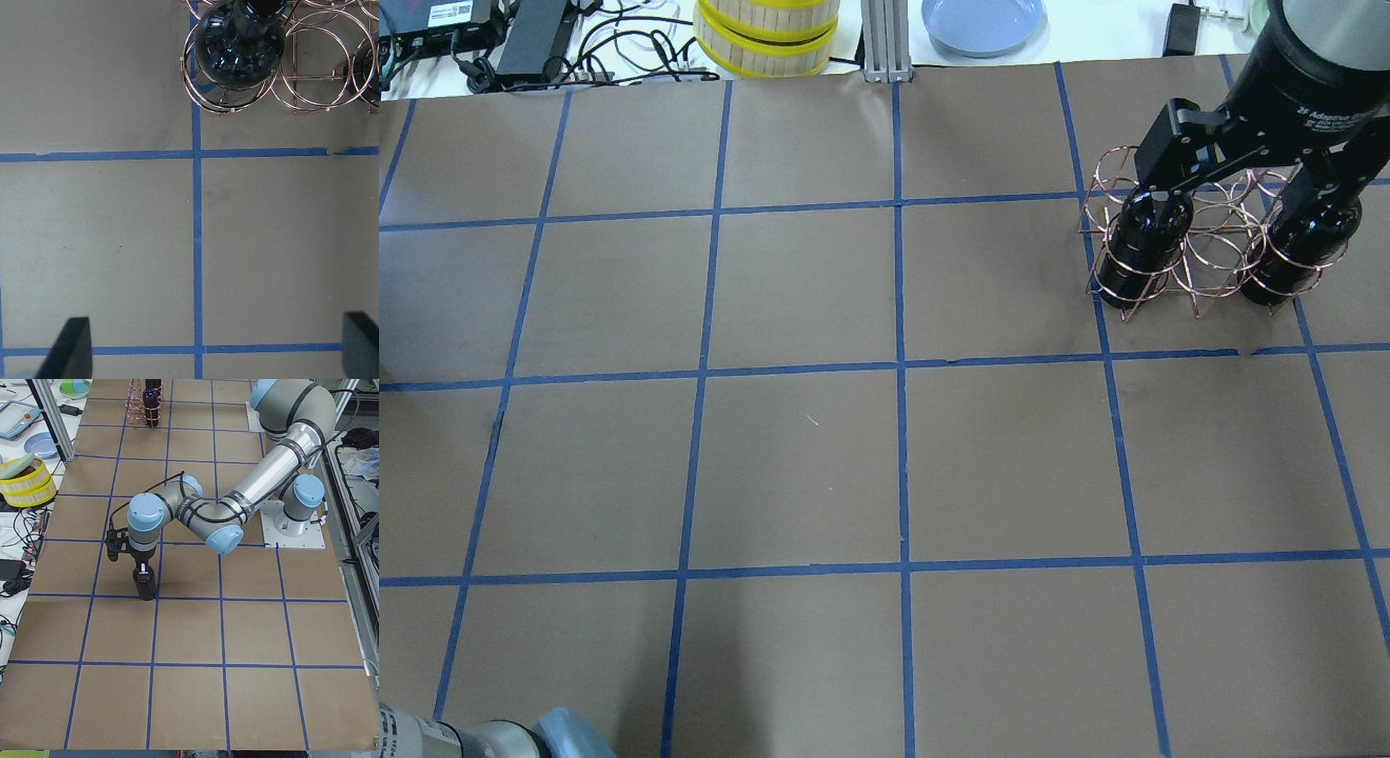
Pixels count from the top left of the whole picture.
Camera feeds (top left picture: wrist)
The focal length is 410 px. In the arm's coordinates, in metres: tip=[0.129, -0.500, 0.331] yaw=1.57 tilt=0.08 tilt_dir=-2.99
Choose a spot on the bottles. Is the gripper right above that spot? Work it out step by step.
Bottles: pixel (239, 47)
Spot straight below the gripper: (198, 217)
Offset right in the image ≈ 0.029 m
Offset up in the image ≈ 0.146 m
Image right, in the arm's axes = (cos(yaw), sin(yaw)) = (cos(1.57), sin(1.57)) = (0.001, 1.000)
Image up, in the arm's axes = (-sin(yaw), cos(yaw)) = (-1.000, 0.001)
Move = offset right × image right + offset up × image up = 0.029 × (0.001, 1.000) + 0.146 × (-1.000, 0.001) = (-0.146, 0.029) m
Target = tip + move = (0.129, -0.500) + (-0.146, 0.029) = (-0.017, -0.471) m
Length of the move = √((-0.146)² + 0.029²) = 0.149 m
Lined up (within 0.02 m)? 0.149 ≥ 0.02, so no
